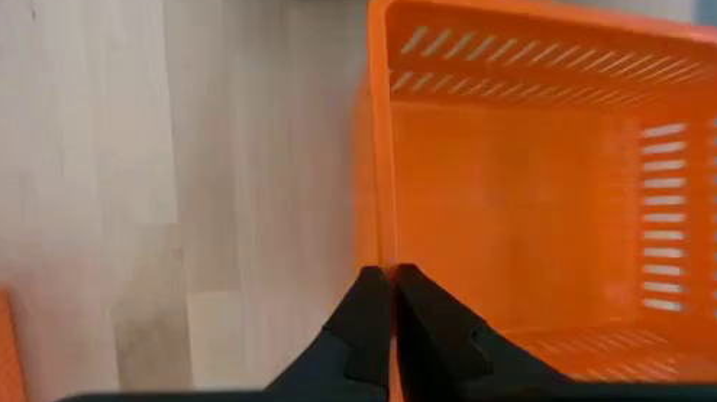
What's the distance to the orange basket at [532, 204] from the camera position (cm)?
roughly 29.9 cm
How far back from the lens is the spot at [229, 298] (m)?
roughly 0.302 m
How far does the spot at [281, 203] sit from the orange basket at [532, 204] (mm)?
roughly 161 mm
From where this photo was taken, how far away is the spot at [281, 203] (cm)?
roughly 31.2 cm
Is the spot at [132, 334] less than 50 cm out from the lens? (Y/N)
Y
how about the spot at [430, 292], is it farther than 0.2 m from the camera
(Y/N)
N
